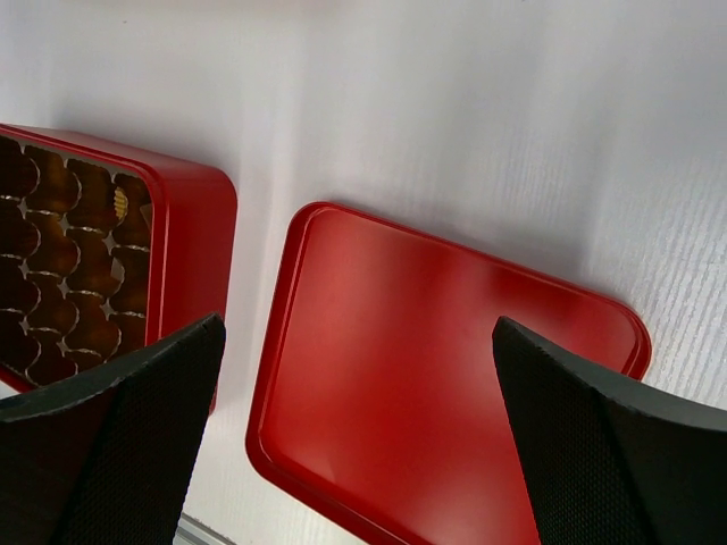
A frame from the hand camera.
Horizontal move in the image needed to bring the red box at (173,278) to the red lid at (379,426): right.
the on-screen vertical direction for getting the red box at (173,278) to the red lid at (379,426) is down
